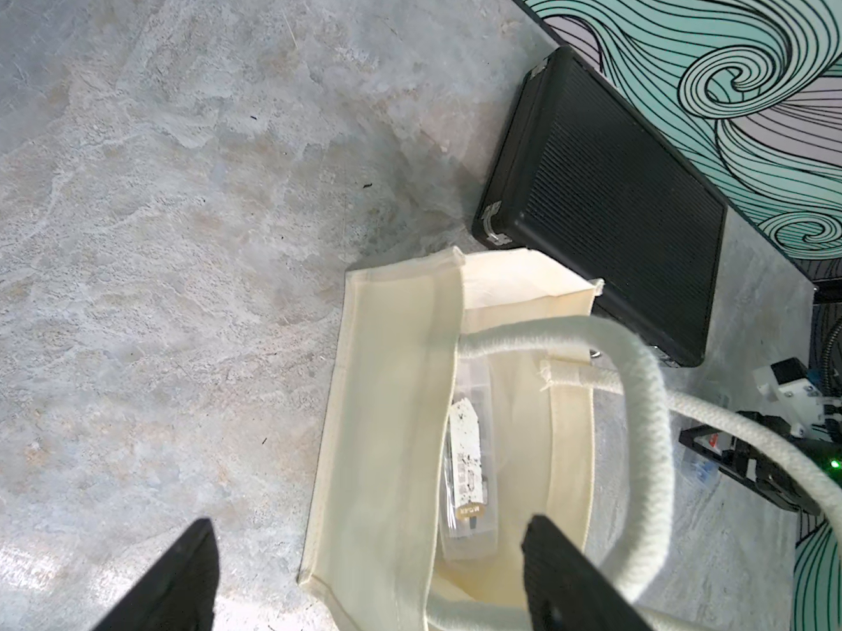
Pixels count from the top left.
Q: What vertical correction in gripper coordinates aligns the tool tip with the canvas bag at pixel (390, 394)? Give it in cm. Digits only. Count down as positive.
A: 9.7
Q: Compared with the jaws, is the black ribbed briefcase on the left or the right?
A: right
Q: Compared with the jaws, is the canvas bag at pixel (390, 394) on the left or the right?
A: right
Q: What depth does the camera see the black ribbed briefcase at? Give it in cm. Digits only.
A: 44.5
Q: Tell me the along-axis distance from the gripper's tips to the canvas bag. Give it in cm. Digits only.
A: 15.8
